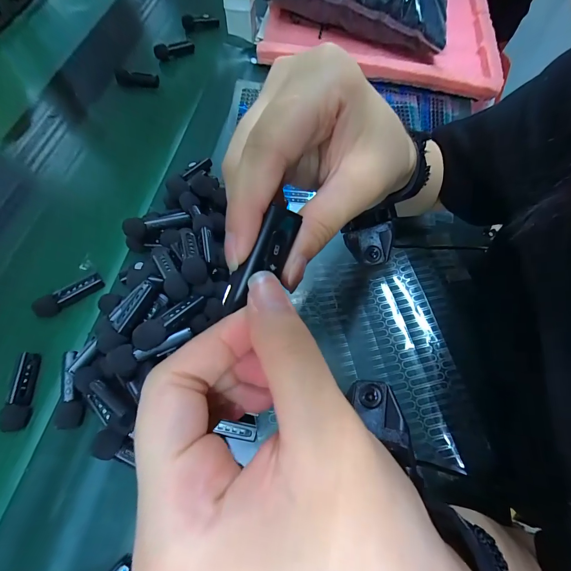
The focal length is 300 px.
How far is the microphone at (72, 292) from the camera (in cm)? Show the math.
Opposite edges: (33, 313), (103, 281)
True size across the line of sight ≈ 7.9 cm
Apparent size = sqrt((103 - 33)^2 + (313 - 281)^2) = 77 px
Depth = focal length * true size / apparent size = 300 * 7.9 / 77 = 30.8 cm
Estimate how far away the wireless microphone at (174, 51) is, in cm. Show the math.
Opposite edges: (153, 52), (194, 48)
True size across the line of sight ≈ 6.8 cm
Apparent size = sqrt((194 - 153)^2 + (52 - 48)^2) = 41 px
Depth = focal length * true size / apparent size = 300 * 6.8 / 41 = 49.8 cm
